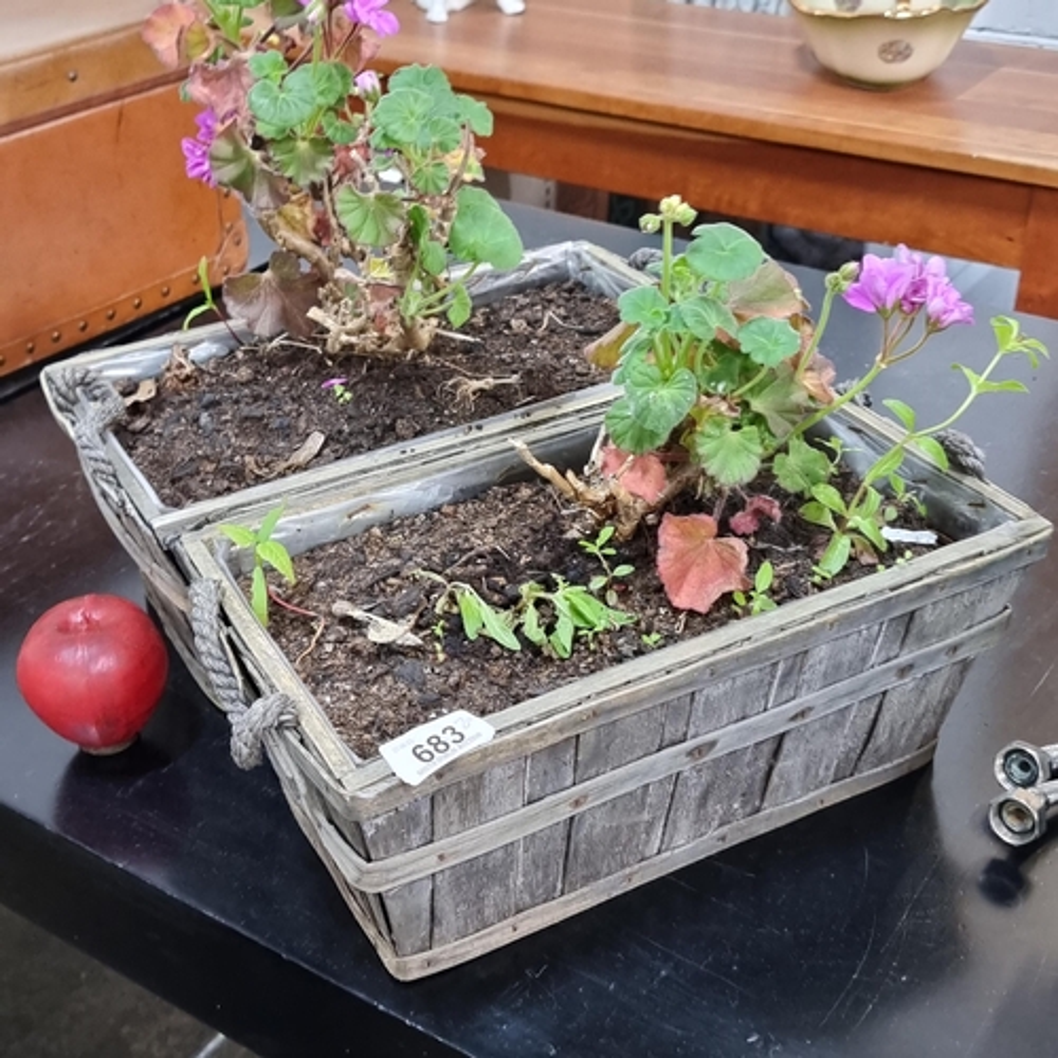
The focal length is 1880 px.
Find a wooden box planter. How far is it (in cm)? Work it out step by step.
Position in the image: (629, 726)
Opposite edges: (299, 815), (1042, 555)
Size in the image = sqrt((1042 - 299)^2 + (815 - 555)^2) = 787 px
Real size ≈ 37.5 cm
Depth = focal length * real size / size in the image = 1880 * 37.5 / 787 = 89.6 cm
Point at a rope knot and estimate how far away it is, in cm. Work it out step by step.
Position in the image: (259, 726)
Opposite edges: (231, 758), (284, 695)
Size in the image = sqrt((284 - 231)^2 + (758 - 695)^2) = 82 px
Real size ≈ 3.7 cm
Depth = focal length * real size / size in the image = 1880 * 3.7 / 82 = 84.8 cm
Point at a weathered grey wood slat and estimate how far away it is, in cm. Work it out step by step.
Position in the image: (659, 767)
Opposite edges: (360, 881), (1001, 627)
Size in the image = sqrt((1001 - 360)^2 + (881 - 627)^2) = 689 px
Real size ≈ 32.2 cm
Depth = focal length * real size / size in the image = 1880 * 32.2 / 689 = 87.9 cm
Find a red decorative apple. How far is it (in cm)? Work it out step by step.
Position in the image: (94, 671)
Opposite edges: (83, 595), (104, 752)
Size in the image = sqrt((104 - 83)^2 + (752 - 595)^2) = 158 px
Real size ≈ 8.2 cm
Depth = focal length * real size / size in the image = 1880 * 8.2 / 158 = 97.6 cm
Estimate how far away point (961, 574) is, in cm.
90.8
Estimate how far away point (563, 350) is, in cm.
116.9
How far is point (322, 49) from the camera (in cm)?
106.5
